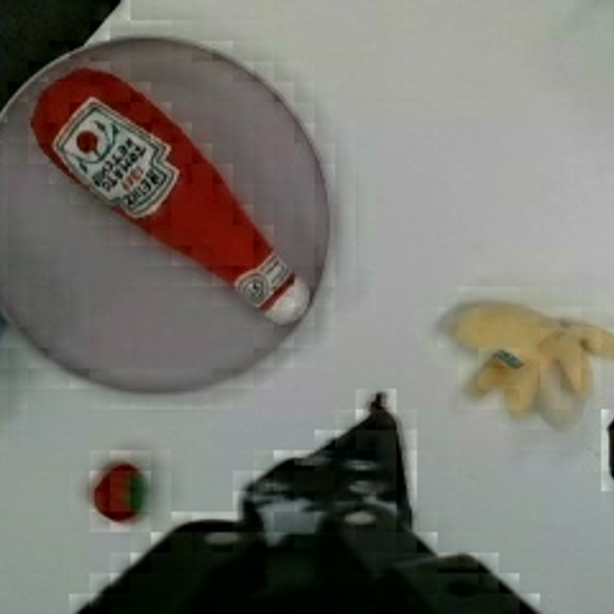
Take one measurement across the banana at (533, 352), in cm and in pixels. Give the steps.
Real size ≈ 7.8 cm
Edges: (516, 416), (544, 312)
Apparent size = √((544 − 516)² + (416 − 312)²) = 108 px
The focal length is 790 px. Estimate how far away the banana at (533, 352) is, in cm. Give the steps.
Distance from the camera = focal length × real size / apparent size = 790 × 7.8 / 108 = 57.1 cm
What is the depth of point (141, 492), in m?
0.562
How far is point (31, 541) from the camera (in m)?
0.560
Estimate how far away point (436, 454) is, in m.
0.568
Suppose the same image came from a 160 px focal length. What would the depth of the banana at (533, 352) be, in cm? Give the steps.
Distance from the camera = focal length × real size / apparent size = 160 × 7.8 / 108 = 11.6 cm
